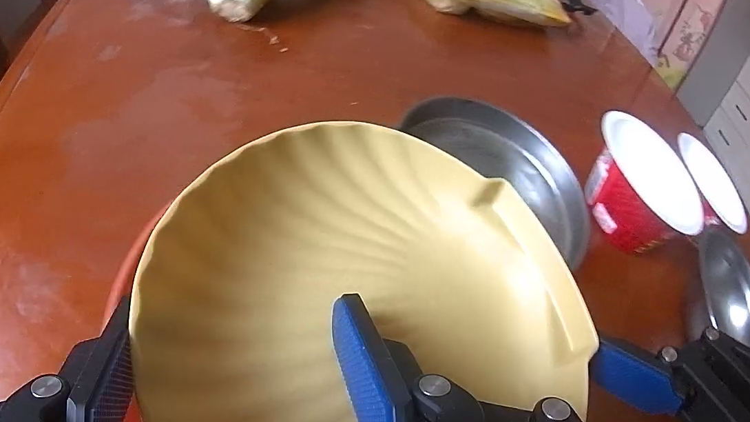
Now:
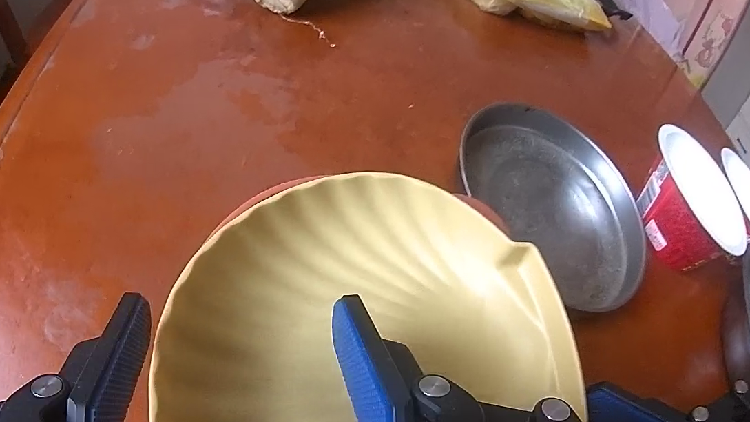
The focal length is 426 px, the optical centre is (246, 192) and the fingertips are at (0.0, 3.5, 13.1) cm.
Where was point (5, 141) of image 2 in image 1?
out of view
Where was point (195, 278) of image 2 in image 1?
[161, 253]
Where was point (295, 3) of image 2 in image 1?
[249, 12]
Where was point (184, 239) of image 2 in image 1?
[139, 225]
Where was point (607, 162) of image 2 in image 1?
[551, 149]
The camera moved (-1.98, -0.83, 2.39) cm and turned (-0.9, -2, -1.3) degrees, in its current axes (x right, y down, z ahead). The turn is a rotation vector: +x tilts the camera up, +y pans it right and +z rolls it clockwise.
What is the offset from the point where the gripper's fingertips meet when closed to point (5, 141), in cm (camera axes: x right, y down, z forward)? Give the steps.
Same point in image 1: out of view, so can't triangulate
Depth by eye: about 22.1 cm
Right of the camera: about -14.2 cm
Down from the camera: about -3.0 cm
From the fingertips = (right, down, depth) - fingertips = (-14.2, -3.0, 22.1) - (0.0, 3.5, 13.1) = (-14.2, -6.5, 9.0) cm
Is that point where the fingertips would close? no
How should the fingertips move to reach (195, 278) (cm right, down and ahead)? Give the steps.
Same point in image 1: (161, 253)
Lens distortion: too large to triangulate
Depth by eye: about 14.0 cm
Right of the camera = (x - centre x) * depth / focal length = (195 - 246) * 14.0 / 426 = -1.7 cm
Down from the camera = (y - centre y) * depth / focal length = (278 - 192) * 14.0 / 426 = 2.8 cm
From the fingertips = (right, down, depth) - fingertips = (-1.7, 2.8, 14.0) - (0.0, 3.5, 13.1) = (-1.7, -0.7, 0.9) cm
Is that point where the fingertips would close? maybe
